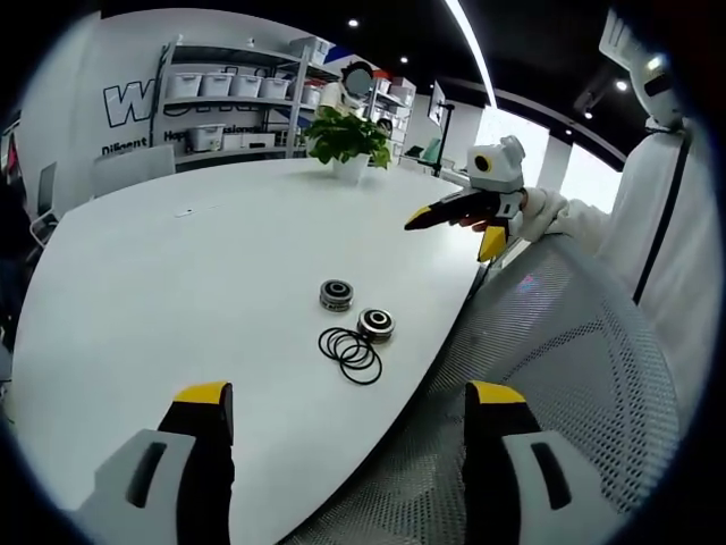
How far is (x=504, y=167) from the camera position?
0.247 meters

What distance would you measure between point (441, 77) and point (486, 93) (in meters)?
1.060

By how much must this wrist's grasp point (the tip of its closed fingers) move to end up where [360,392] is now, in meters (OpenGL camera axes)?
(-0.001, -0.049, -0.090)

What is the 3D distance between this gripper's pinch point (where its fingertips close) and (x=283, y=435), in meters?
0.102

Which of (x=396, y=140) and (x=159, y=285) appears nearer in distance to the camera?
(x=159, y=285)

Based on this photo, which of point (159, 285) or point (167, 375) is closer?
point (167, 375)

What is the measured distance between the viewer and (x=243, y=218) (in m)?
0.472

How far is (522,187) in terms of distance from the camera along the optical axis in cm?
26.6

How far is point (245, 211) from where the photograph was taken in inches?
19.99

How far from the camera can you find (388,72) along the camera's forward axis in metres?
3.410

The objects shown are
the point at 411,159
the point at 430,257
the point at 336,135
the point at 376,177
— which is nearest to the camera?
the point at 430,257

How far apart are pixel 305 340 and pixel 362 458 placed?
136 mm

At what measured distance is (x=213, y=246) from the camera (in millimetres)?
361

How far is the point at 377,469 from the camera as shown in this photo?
15.2 cm

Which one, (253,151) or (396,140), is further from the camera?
(396,140)

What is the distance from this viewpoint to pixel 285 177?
85.2cm

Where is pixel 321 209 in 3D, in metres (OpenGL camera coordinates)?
(-0.091, 0.170, -0.589)

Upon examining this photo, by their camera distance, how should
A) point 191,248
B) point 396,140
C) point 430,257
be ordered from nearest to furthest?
point 191,248
point 430,257
point 396,140

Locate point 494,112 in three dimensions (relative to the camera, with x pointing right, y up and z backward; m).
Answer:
(3.061, 3.665, -3.796)

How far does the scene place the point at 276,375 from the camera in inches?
8.00

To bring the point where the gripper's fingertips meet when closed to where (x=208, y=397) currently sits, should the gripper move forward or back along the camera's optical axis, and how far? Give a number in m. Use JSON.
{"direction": "back", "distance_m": 0.036}

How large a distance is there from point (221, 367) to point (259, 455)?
3.71 inches

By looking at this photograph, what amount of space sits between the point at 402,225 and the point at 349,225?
0.487 feet

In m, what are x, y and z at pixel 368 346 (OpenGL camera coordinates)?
(0.012, -0.076, -0.253)

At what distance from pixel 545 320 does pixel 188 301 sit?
0.417 m

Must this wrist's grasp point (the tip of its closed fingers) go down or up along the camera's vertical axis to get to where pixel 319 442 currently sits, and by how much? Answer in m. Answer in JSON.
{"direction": "down", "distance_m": 0.074}

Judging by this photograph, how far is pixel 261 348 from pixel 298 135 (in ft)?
9.693
